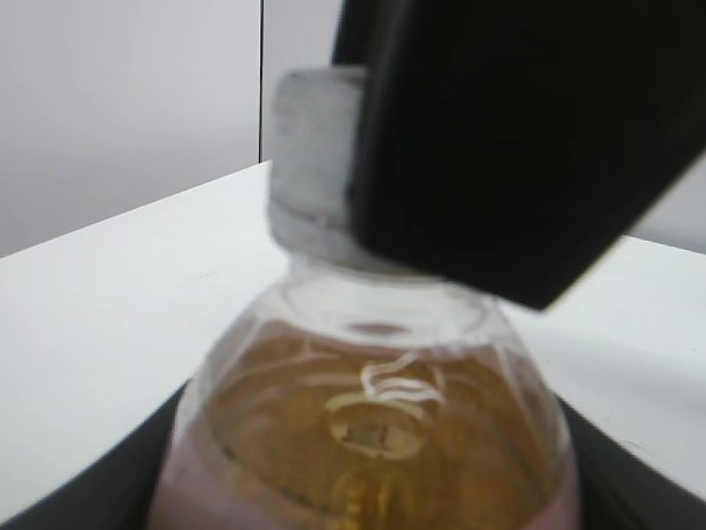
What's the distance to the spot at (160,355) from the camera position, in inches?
14.0

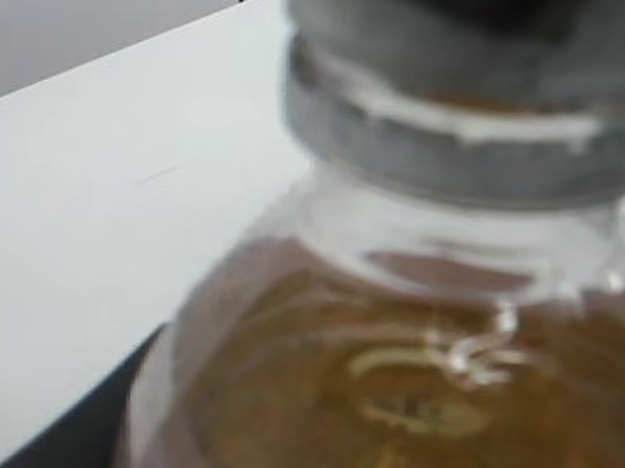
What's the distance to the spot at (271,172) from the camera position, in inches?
17.9

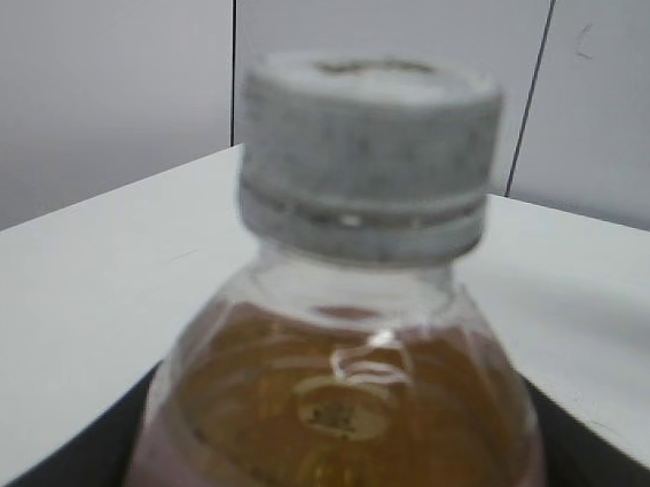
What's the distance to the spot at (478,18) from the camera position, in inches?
23.0

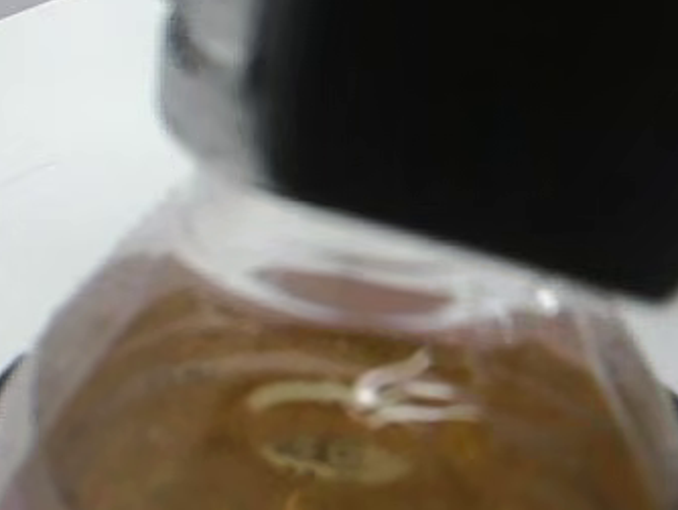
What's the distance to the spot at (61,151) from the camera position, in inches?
18.1

